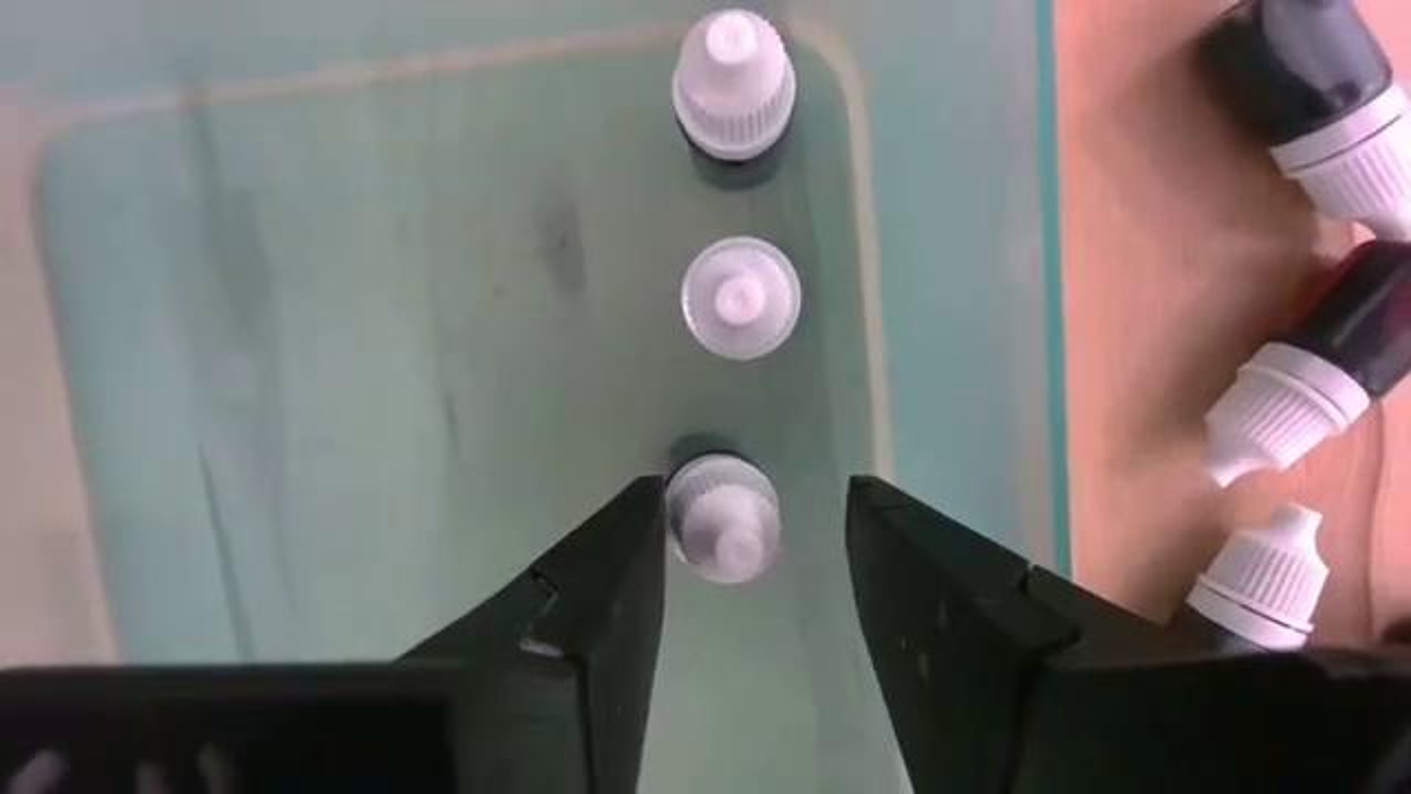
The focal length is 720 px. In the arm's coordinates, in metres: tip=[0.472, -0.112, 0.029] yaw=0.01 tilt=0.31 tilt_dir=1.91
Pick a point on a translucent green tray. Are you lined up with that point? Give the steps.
Translucent green tray: pixel (331, 331)
Spot straight below the gripper: (770, 512)
Offset right in the image ~ -0.089 m
Offset up in the image ~ 0.028 m
Image right, in the arm's axes = (cos(yaw), sin(yaw)) = (cos(0.01), sin(0.01)) = (1.000, 0.010)
Image up, in the arm's axes = (-sin(yaw), cos(yaw)) = (-0.010, 1.000)
Move = offset right * image right + offset up * image up = -0.089 * (1.000, 0.010) + 0.028 * (-0.010, 1.000) = (-0.089, 0.027) m
Goal = tip + move = (0.472, -0.112) + (-0.089, 0.027) = (0.383, -0.085) m
Length of the move = sqrt((-0.089)**2 + 0.027**2) = 0.093 m
Lined up (within 0.02 m)? 0.093 >= 0.02, so no
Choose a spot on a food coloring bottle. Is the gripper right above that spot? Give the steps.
Food coloring bottle: pixel (724, 512)
Spot straight below the gripper: (770, 512)
Offset right in the image ~ -0.007 m
Offset up in the image ~ 0.000 m
Image right, in the arm's axes = (cos(yaw), sin(yaw)) = (cos(0.01), sin(0.01)) = (1.000, 0.010)
Image up, in the arm's axes = (-sin(yaw), cos(yaw)) = (-0.010, 1.000)
Move = offset right * image right + offset up * image up = -0.007 * (1.000, 0.010) + 0.000 * (-0.010, 1.000) = (-0.007, 0.000) m
Goal = tip + move = (0.472, -0.112) + (-0.007, 0.000) = (0.465, -0.112) m
Length of the move = sqrt((-0.007)**2 + 0.000**2) = 0.007 m
Lined up (within 0.02 m)? 0.007 < 0.02, so yes
